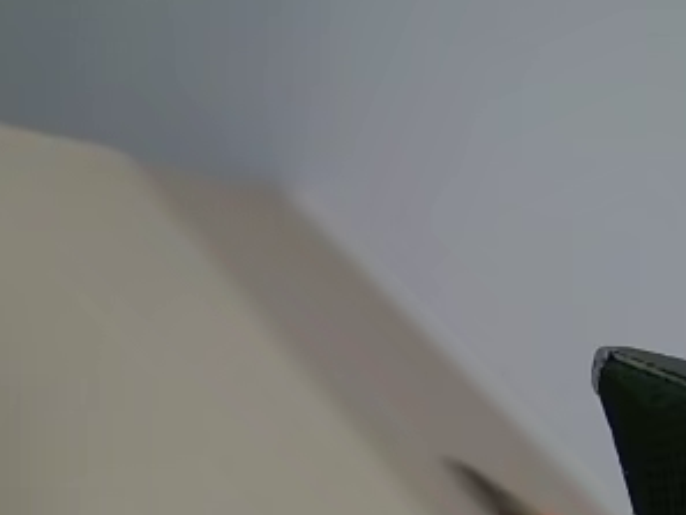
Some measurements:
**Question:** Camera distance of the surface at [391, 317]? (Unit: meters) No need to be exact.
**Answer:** Depth: 0.81 meters.

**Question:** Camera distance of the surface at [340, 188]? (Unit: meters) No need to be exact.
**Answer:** Depth: 0.87 meters.

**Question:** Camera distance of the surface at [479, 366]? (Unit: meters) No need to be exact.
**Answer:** Depth: 0.76 meters.

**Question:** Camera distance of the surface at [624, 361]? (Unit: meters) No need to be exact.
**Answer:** Depth: 0.10 meters.

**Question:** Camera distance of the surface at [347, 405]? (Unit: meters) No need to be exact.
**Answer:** Depth: 0.64 meters.

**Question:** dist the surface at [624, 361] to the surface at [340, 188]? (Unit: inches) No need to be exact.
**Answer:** 30 inches or so.

